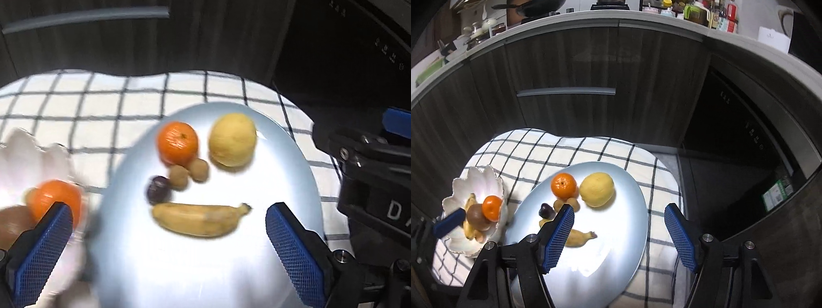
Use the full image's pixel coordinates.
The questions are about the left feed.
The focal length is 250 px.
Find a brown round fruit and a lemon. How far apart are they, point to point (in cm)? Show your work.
Brown round fruit: pixel (11, 225), depth ≈ 17.5 cm
Lemon: pixel (232, 145), depth ≈ 25.1 cm
Offset in the image plane ≈ 21.2 cm
Depth offset = 25.1 − 17.5 = 7.6 cm
Total distance = √(offset in the image plane² + depth offset²) = √(21.2² + 7.6²) = 22.5 cm
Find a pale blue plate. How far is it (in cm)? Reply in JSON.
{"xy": [205, 298], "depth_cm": 19.2}
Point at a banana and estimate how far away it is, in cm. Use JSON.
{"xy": [199, 219], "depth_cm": 21.8}
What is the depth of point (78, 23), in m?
0.71
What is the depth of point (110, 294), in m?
0.18
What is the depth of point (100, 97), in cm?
35.9
